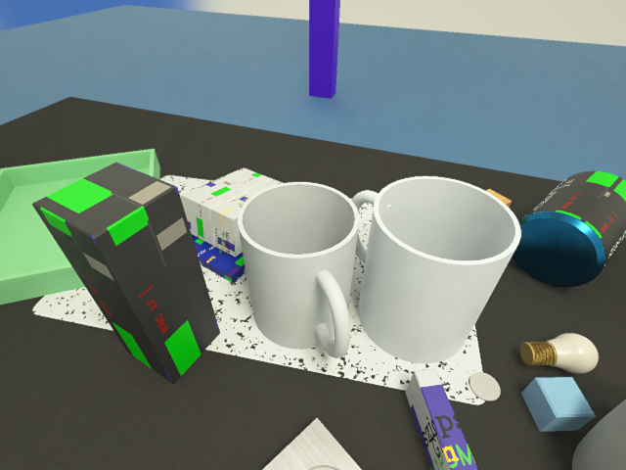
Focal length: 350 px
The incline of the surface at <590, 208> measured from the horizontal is 7 degrees.
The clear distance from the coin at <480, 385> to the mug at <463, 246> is 2 centimetres.
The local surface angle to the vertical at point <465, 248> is 0 degrees.
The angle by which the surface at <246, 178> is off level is 9 degrees.
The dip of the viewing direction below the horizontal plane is 41 degrees.
